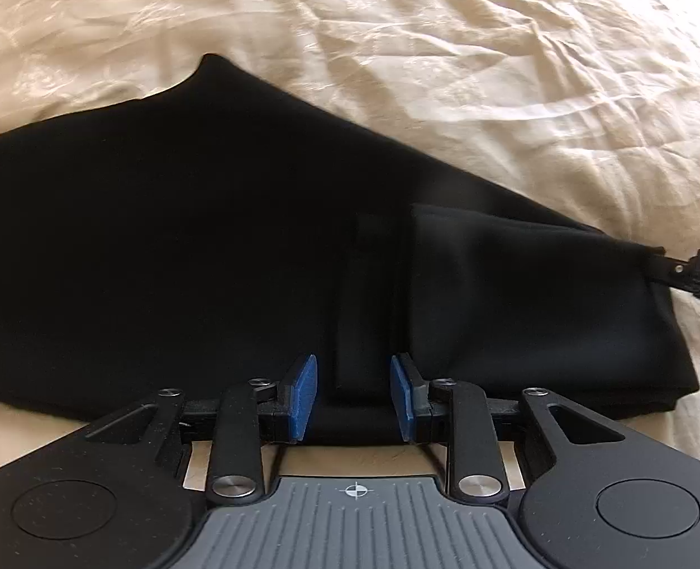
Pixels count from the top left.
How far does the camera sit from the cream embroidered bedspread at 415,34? 25.1 centimetres.
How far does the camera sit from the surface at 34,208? 17.2 centimetres.
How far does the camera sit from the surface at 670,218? 25.3 centimetres.
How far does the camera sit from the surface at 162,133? 19.0 centimetres.
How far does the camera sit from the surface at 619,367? 19.8 centimetres.
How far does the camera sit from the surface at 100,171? 18.3 centimetres.
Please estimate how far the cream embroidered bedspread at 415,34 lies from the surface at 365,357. 22.1 centimetres.
